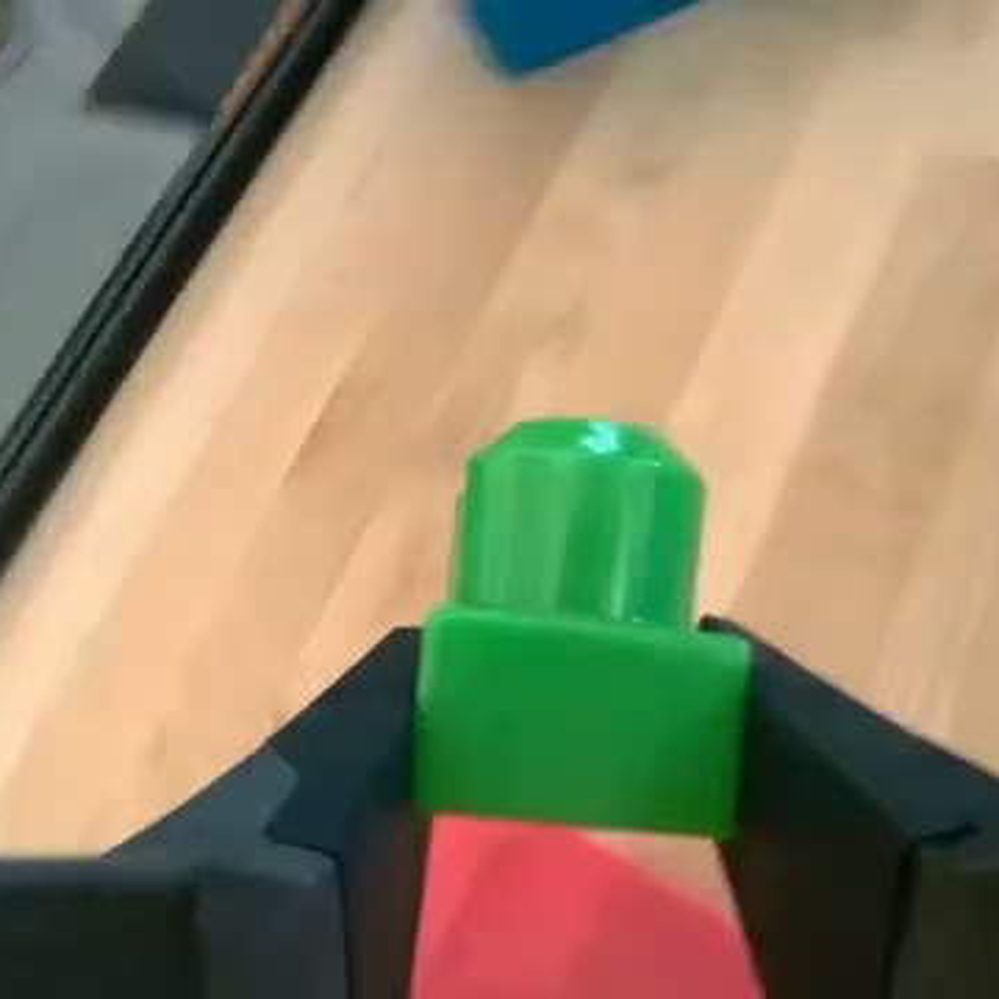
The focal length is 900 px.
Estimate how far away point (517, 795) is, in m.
0.084
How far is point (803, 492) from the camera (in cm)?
30.5
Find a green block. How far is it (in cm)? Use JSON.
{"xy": [578, 692], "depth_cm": 8.4}
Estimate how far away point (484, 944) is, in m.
0.280
